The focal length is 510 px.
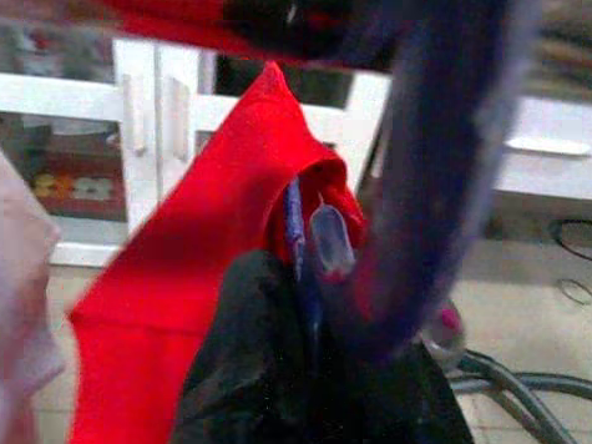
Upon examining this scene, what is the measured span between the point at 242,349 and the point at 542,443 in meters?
1.07

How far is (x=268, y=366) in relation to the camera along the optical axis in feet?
0.20

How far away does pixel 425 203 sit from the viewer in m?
0.06

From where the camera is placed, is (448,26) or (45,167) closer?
(448,26)

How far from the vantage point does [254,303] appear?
7.0 cm

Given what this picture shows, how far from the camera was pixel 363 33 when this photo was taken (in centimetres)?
7.1

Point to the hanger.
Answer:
[438,151]

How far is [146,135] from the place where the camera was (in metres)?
0.76

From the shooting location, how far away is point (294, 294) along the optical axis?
76 millimetres

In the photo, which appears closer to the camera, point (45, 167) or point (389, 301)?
point (389, 301)

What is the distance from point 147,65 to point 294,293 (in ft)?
2.23

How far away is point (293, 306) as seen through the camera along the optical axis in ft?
0.24

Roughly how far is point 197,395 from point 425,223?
35mm

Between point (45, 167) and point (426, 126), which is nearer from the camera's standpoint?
point (426, 126)

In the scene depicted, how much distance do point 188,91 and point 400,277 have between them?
0.70 m

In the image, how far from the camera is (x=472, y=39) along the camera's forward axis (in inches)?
2.04

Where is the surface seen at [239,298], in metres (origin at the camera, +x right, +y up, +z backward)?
(-0.008, -0.011, -0.071)

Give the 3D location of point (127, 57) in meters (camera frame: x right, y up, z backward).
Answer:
(-0.230, 0.223, -0.676)
